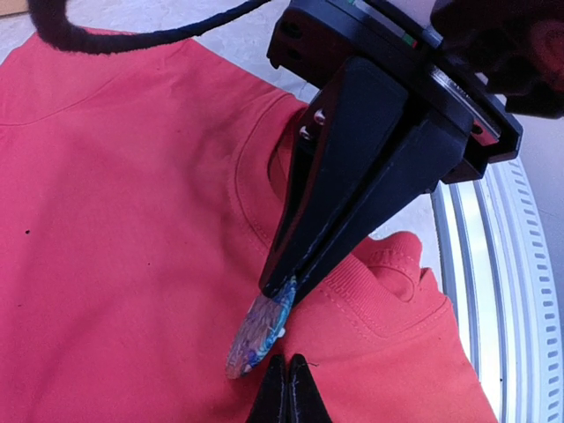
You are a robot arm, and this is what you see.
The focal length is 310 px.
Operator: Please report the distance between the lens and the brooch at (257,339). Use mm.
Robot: I'd estimate 94 mm.
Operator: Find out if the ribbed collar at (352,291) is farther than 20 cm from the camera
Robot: no
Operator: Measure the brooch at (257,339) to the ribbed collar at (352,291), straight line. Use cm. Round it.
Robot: My estimate is 5 cm.
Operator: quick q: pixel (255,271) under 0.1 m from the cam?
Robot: no
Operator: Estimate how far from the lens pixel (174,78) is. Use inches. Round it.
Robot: Around 8 in.
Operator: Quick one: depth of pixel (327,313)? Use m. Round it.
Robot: Close to 0.12 m.
